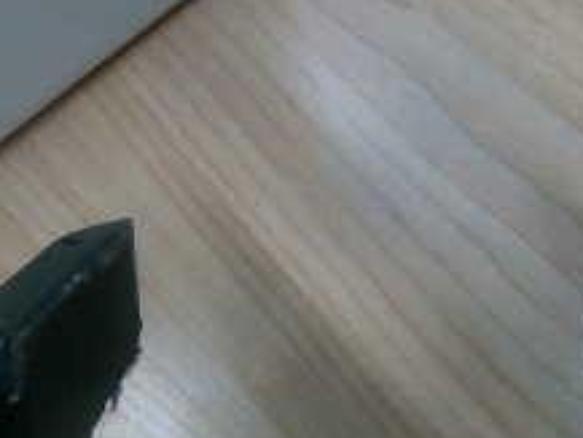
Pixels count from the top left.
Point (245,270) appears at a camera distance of 5.6in.
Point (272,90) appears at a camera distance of 6.2in.
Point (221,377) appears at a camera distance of 5.2in.
